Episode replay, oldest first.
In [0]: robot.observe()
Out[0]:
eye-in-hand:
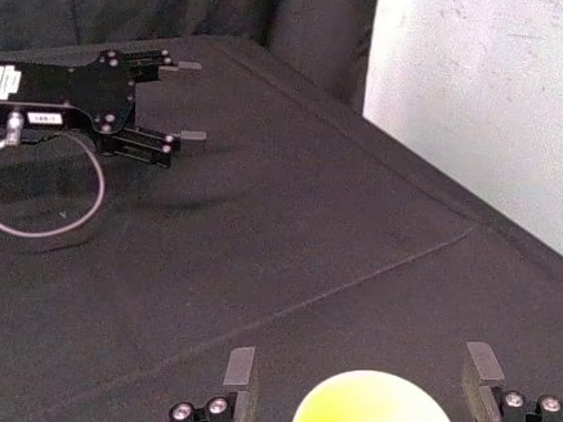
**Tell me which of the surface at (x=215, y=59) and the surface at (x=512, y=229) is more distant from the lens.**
The surface at (x=215, y=59).

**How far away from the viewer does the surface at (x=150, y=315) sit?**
~35.3 centimeters.

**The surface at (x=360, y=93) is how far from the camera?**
~89.3 centimeters.

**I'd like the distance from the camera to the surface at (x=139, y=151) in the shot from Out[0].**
~37.0 centimeters.

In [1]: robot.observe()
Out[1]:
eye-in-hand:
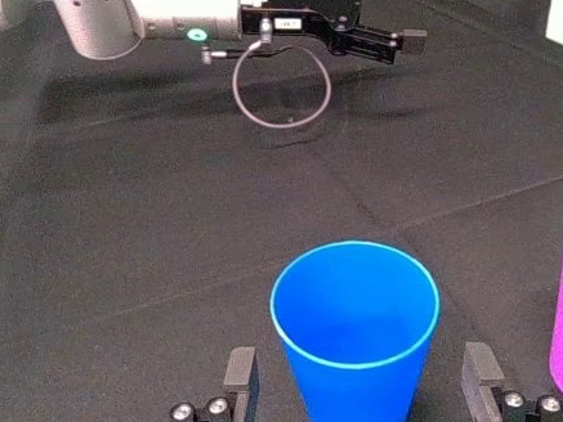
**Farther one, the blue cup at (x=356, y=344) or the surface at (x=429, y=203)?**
The surface at (x=429, y=203).

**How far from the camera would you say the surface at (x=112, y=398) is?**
~26.2 centimeters.

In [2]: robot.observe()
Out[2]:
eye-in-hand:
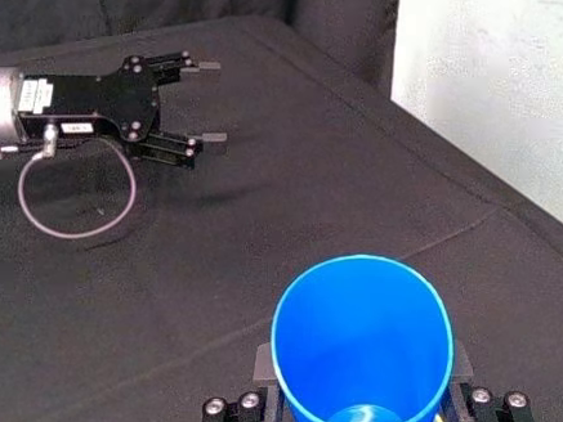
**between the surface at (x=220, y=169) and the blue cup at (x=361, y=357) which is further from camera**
The surface at (x=220, y=169).

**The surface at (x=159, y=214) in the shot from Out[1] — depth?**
~38.5 centimeters.

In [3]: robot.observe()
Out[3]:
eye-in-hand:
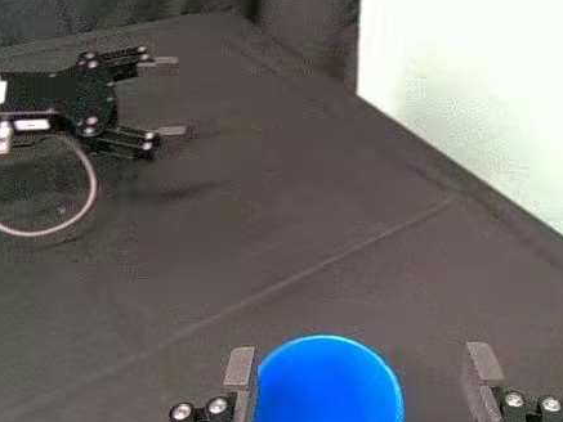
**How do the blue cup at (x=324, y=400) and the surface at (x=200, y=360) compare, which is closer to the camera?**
The blue cup at (x=324, y=400).

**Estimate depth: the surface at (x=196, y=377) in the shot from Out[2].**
~33.7 centimeters.

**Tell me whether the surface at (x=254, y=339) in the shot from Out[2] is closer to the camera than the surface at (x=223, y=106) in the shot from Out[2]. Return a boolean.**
True

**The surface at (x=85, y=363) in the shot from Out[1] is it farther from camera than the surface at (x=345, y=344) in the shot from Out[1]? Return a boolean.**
True

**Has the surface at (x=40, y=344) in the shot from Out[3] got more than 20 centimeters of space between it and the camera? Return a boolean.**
True

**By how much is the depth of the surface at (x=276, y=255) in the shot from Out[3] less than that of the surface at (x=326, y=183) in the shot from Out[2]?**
7.6 centimeters.

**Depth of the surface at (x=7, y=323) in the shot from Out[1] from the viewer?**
~31.3 centimeters.

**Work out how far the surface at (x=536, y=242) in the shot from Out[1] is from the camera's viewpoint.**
~31.6 centimeters.

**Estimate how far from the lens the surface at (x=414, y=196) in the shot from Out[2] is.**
~47.3 centimeters.

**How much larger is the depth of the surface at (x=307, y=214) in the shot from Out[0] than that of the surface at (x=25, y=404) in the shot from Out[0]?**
~15.9 centimeters.

